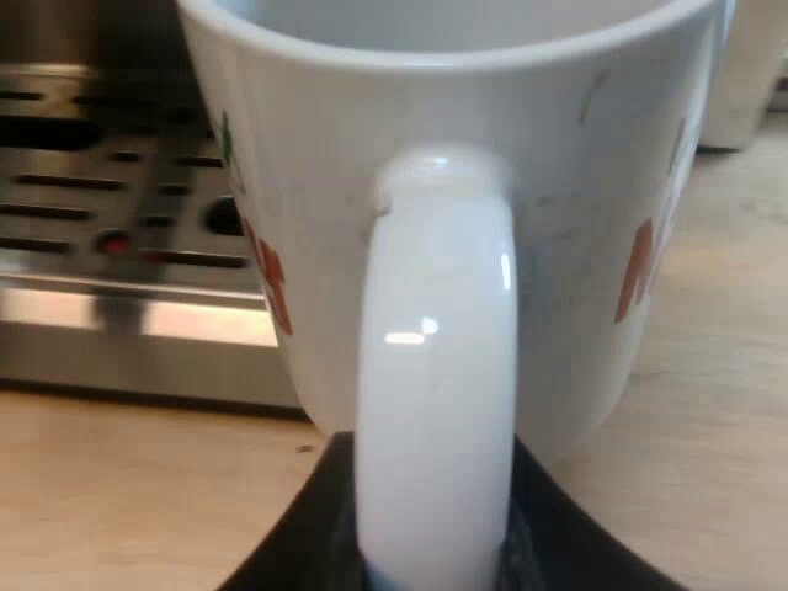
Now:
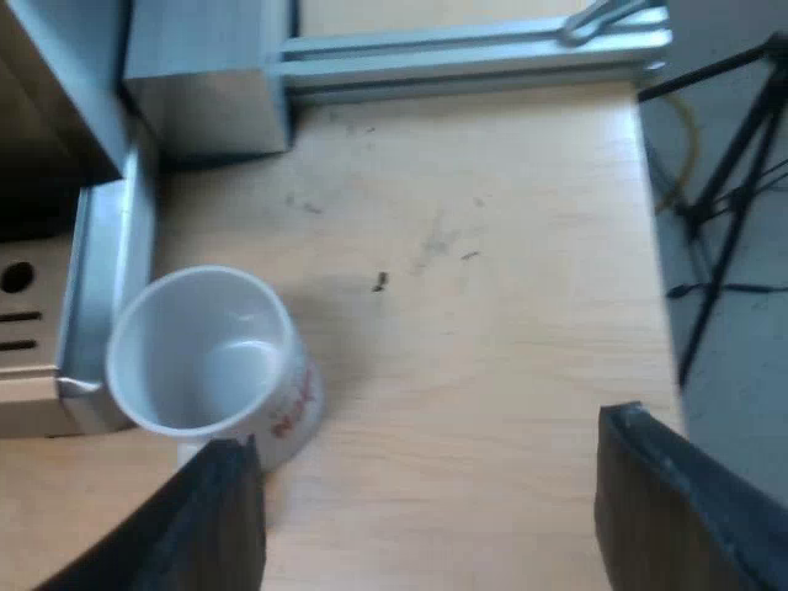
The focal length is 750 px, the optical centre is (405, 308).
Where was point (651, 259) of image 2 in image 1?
out of view
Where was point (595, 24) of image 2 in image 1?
out of view
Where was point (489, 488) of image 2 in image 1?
out of view
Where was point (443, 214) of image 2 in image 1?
out of view
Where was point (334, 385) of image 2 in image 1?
out of view
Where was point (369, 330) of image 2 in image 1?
out of view
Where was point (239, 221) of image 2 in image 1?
[678, 224]
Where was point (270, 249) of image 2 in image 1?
[729, 263]
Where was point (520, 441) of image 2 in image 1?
out of view
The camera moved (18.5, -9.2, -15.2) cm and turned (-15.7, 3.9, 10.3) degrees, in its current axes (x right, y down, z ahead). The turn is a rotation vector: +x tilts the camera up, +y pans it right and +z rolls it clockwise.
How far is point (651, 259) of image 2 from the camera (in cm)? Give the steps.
Match in image 1: out of view, so can't triangulate
Depth by eye ~ 44.5 cm
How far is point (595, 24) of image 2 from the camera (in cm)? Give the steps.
Match in image 1: out of view, so can't triangulate
Depth by eye ~ 46.3 cm
